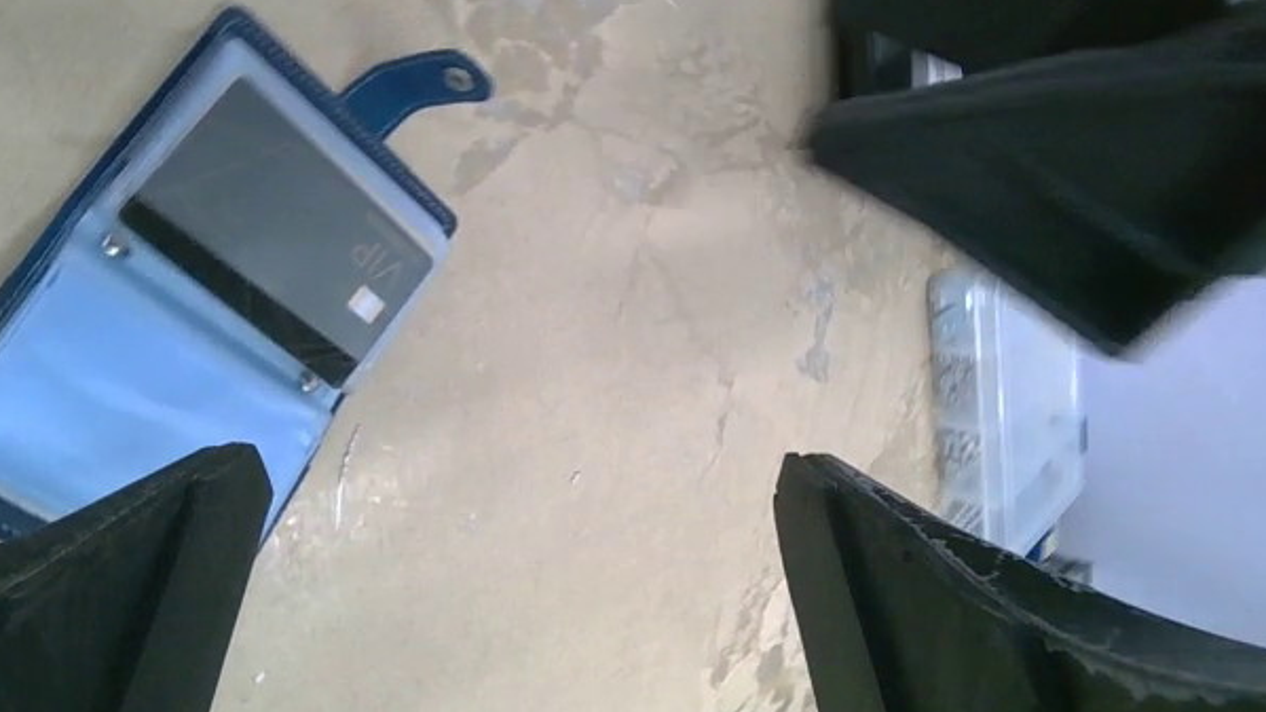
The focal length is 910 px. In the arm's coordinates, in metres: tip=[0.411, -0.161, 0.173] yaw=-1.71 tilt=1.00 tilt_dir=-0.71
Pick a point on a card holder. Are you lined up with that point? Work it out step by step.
Card holder: at (193, 315)
Going straight down, the gripper lands at: (202, 381)
Offset right in the image ≈ -0.002 m
Offset up in the image ≈ 0.019 m
Image right, in the arm's axes = (cos(yaw), sin(yaw)) = (cos(-1.71), sin(-1.71)) = (-0.139, -0.990)
Image up, in the arm's axes = (-sin(yaw), cos(yaw)) = (0.990, -0.139)
Move = offset right × image right + offset up × image up = -0.002 × (-0.139, -0.990) + 0.019 × (0.990, -0.139) = (0.019, -0.001) m
Target = tip + move = (0.411, -0.161) + (0.019, -0.001) = (0.430, -0.162) m
Length of the move = √(0.019² + (-0.001)²) = 0.019 m
Lined up (within 0.02 m)? 0.019 < 0.02, so yes
